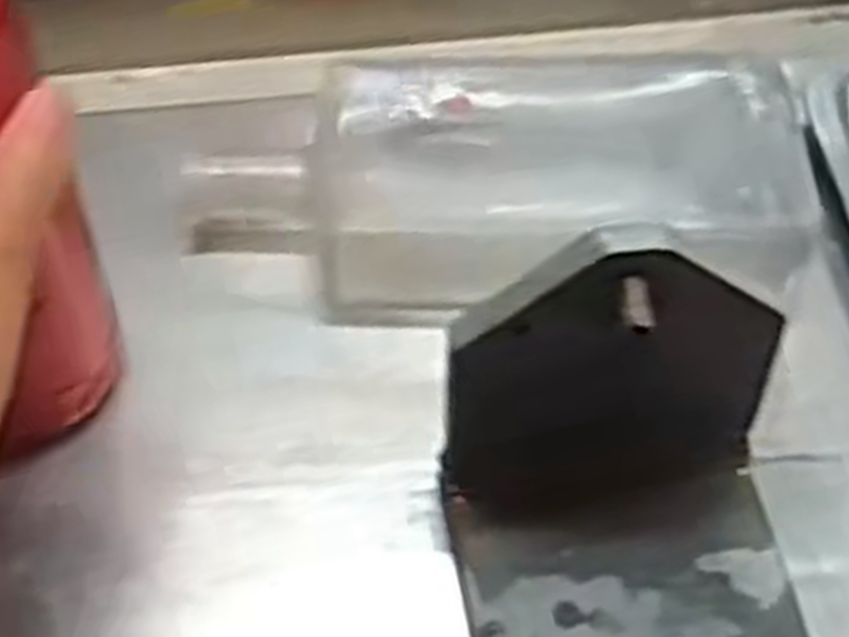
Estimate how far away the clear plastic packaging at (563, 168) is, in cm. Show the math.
Edges: (309, 195), (813, 185)
Physical size ≈ 18.4 cm
Size in the image = √((813 − 309)² + (195 − 185)²) = 504 px
Focal length ≈ 1400 px
Depth = focal length × physical size ÷ size in the image = 1400 × 18.4 ÷ 504 = 51.1 cm
